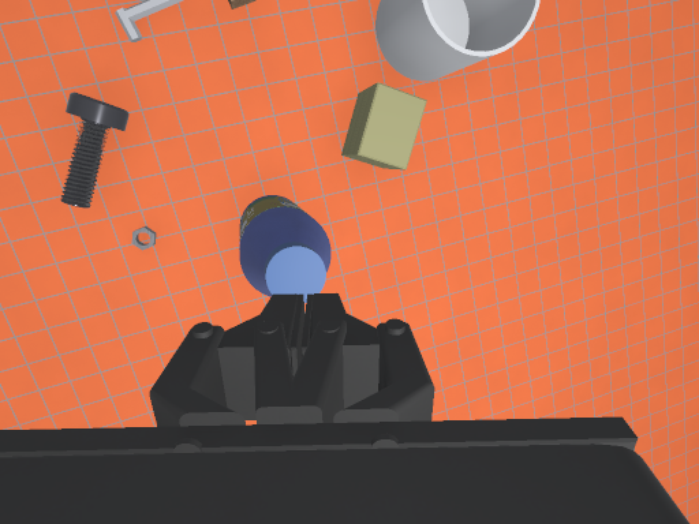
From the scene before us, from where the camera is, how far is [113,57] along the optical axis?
1.108ft

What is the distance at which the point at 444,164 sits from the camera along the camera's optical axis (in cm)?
41.3

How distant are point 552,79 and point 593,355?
290 millimetres

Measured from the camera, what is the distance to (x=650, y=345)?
513mm

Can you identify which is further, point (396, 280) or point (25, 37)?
point (396, 280)

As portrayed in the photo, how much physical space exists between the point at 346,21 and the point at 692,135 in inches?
14.60

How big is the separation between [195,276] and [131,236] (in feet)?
0.191

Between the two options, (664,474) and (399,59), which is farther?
(664,474)

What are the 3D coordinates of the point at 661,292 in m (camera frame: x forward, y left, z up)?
(0.500, -0.340, -0.033)

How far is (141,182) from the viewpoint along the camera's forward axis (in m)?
0.360

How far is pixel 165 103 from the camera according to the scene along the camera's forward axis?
0.352 m

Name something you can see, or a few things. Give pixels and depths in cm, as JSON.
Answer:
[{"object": "block", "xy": [384, 127], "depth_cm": 33.4}, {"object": "nut", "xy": [142, 244], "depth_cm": 36.3}, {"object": "bottle", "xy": [288, 258], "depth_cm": 22.5}, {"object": "bolt", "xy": [89, 146], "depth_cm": 32.3}, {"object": "hex key", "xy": [139, 12], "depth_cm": 32.9}]

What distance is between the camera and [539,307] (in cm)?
46.9

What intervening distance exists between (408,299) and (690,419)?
0.403 metres

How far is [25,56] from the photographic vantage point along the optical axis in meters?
0.325

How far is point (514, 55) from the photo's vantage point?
40.6 centimetres

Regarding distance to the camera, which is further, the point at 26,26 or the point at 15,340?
the point at 15,340

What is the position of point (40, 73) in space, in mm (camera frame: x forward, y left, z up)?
(329, 222, 136)
